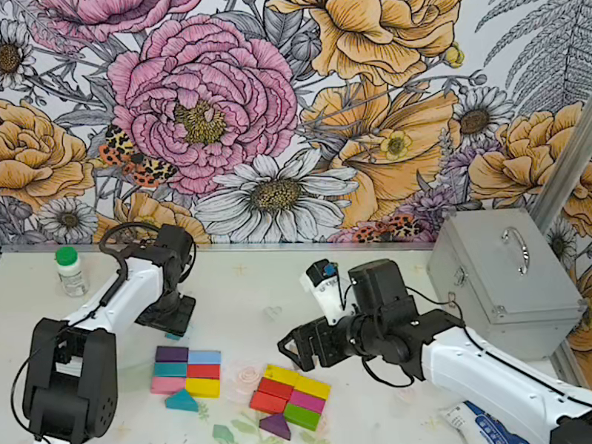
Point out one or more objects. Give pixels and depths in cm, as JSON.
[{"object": "red block", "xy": [259, 400], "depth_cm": 98.5}, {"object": "purple triangle block", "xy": [275, 424], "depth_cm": 95.0}, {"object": "red block", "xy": [278, 390], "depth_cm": 100.2}, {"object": "green block", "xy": [294, 414], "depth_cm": 97.8}, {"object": "teal block", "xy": [183, 400], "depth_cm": 98.0}, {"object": "magenta block", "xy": [301, 399], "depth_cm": 98.9}]
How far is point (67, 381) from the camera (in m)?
0.654
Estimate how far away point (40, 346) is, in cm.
63.0
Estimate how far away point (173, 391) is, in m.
0.993
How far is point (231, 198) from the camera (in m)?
1.178
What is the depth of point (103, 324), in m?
0.653
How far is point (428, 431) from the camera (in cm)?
96.9
